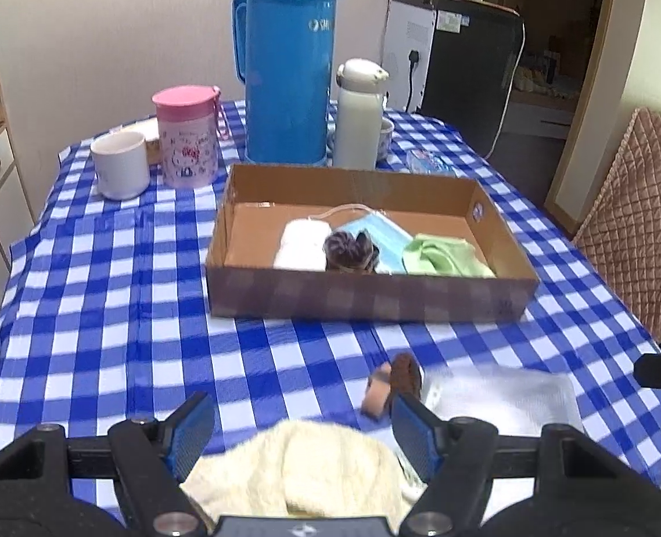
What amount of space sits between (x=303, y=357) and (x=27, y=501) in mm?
348

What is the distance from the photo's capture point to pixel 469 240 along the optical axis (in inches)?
22.74

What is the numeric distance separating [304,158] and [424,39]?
666mm

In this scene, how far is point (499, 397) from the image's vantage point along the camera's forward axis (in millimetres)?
320

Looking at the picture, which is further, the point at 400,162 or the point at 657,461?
the point at 400,162

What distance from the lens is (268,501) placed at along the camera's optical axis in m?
0.238

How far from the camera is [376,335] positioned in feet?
1.398

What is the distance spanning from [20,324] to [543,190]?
2807mm

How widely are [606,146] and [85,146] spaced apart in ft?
7.139

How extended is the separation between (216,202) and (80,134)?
92.9 cm

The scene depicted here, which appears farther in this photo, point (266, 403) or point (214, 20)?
point (214, 20)

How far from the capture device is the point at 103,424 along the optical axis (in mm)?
314

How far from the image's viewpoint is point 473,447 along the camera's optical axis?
85mm

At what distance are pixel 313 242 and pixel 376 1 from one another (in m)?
1.069

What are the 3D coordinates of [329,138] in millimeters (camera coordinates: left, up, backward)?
(1, 218, -706)

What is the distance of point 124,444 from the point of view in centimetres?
8.0

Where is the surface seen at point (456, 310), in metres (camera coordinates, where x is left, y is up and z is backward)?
(-0.131, -0.043, -0.438)

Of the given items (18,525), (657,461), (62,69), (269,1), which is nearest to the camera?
(18,525)

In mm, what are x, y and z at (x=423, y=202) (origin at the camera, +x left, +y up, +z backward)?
(-131, 93, -600)

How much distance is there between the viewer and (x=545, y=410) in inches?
12.34

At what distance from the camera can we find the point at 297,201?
0.585 m

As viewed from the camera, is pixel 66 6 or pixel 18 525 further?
pixel 66 6

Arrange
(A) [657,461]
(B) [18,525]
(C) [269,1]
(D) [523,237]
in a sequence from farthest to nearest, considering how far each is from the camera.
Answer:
(D) [523,237], (C) [269,1], (A) [657,461], (B) [18,525]
